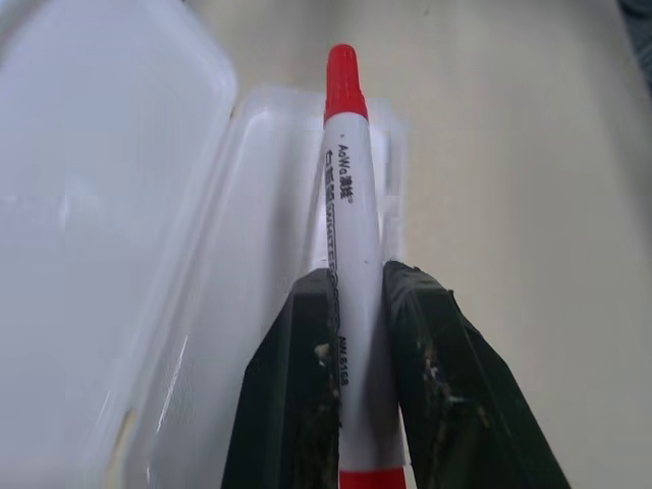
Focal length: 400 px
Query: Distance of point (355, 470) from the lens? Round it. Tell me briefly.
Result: Looks like 7 centimetres.
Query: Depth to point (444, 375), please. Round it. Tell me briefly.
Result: 6 centimetres, roughly.
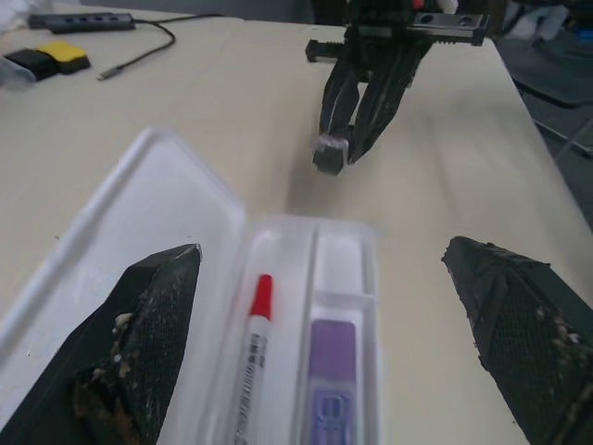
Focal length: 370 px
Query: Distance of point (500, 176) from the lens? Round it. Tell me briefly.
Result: Looks like 32 centimetres.
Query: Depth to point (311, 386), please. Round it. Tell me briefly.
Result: 18 centimetres, roughly.
